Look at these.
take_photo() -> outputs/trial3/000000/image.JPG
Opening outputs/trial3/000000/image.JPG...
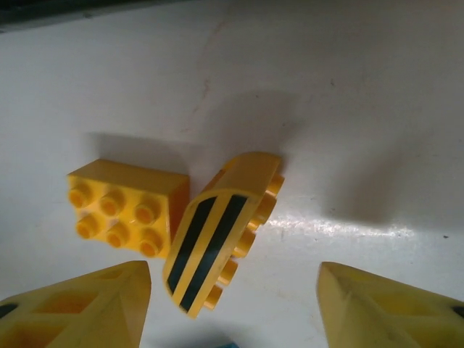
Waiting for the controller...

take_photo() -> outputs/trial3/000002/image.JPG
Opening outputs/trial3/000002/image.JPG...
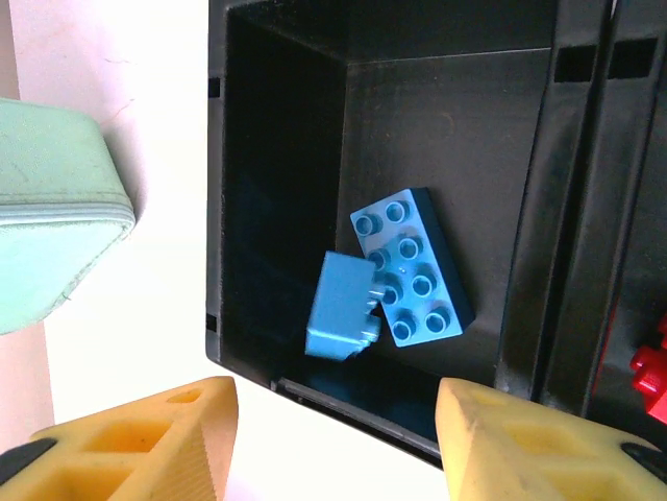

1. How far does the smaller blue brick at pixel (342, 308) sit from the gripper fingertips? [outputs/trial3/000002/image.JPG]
83 mm
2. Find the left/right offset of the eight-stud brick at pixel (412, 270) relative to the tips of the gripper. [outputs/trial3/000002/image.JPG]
right: 32 mm
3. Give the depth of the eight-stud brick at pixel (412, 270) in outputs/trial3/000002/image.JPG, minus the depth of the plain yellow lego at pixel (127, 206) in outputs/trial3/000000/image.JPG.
61 mm
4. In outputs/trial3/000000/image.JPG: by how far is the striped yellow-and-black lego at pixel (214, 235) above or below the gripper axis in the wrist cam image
up: 14 mm
